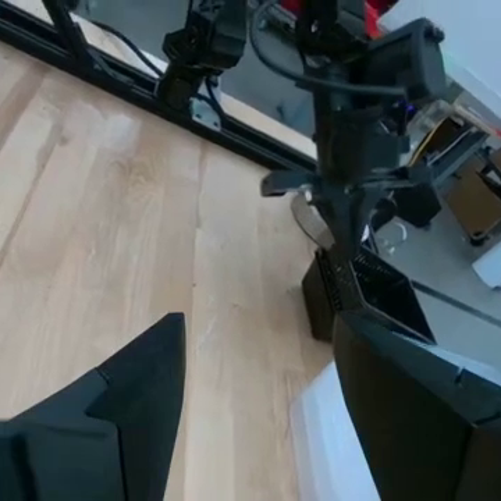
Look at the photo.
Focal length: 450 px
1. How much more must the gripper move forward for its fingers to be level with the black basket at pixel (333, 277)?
39.3 cm
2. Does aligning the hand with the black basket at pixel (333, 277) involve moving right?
yes
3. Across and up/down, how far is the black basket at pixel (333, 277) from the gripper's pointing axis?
right by 12.8 cm; down by 15.9 cm
